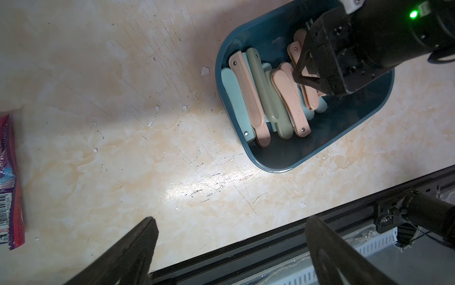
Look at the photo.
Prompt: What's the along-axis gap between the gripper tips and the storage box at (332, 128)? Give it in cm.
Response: About 14.8cm.

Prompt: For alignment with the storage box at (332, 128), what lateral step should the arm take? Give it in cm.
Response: Something like 14.9cm right.

